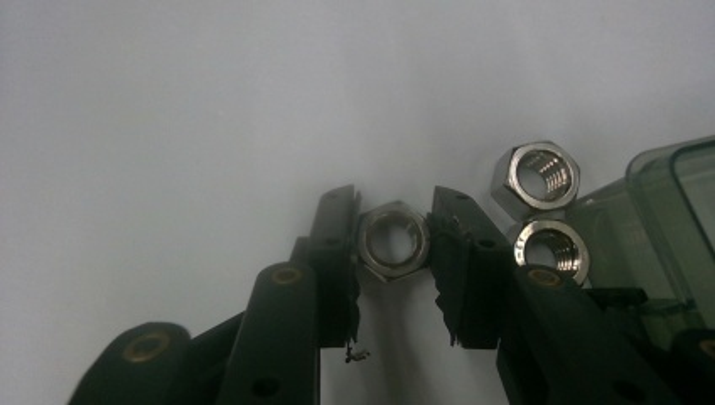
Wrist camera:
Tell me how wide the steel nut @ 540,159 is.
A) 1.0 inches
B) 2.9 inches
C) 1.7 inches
A)
